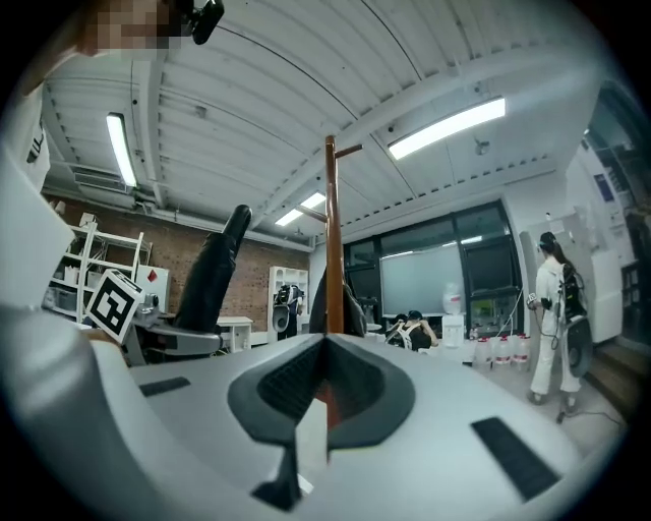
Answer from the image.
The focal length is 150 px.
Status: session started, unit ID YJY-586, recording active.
In this image, is the surface at (217, 222) over 200 cm away from the camera? Answer in JSON.
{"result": true}
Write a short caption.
A fisheye view from a gripper shows a bright workshop with a brown wooden post standing upright in the foreground.
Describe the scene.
A wide fisheye view shows a room with a white ribbed ceiling, bright strip lights and a brick wall. A brown post rises in front of the gripper, with white shelving on the left and large dark-framed windows at the back. A person in white wearing a backpack stands on the right, and others are further back.
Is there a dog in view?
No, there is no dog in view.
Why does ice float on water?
Ice floats because it is less dense than liquid water.
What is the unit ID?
YJY-586
